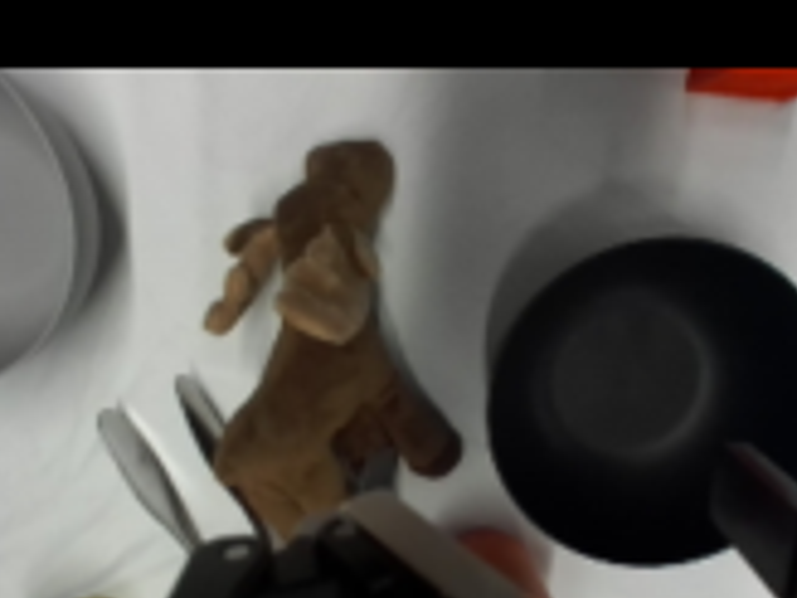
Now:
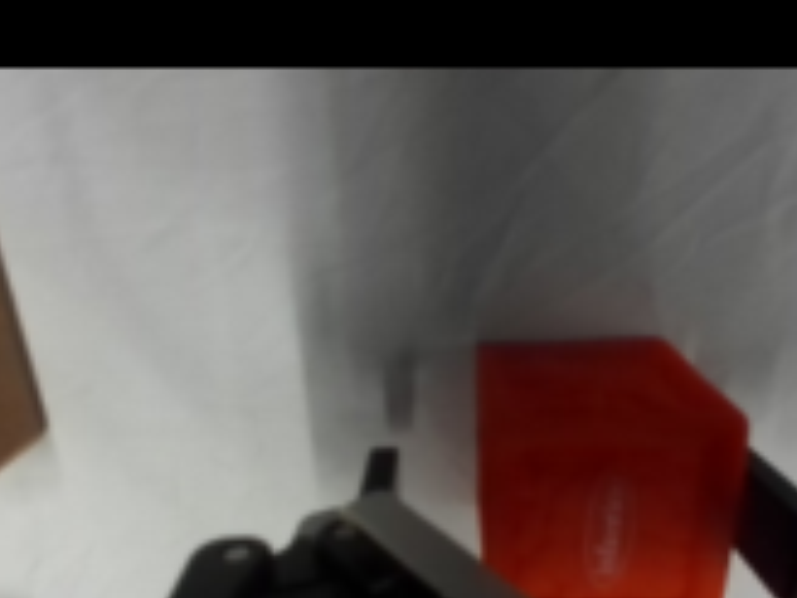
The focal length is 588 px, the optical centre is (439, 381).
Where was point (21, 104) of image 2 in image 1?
out of view
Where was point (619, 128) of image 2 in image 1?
out of view
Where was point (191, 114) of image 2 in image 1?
out of view
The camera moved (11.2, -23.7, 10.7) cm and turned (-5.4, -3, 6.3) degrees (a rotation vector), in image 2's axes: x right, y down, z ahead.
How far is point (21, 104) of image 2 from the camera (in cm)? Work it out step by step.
In image 1: out of view, so can't triangulate
Estimated depth ≈ 14.7 cm
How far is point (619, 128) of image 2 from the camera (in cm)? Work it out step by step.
In image 1: out of view, so can't triangulate
Estimated depth ≈ 14.6 cm
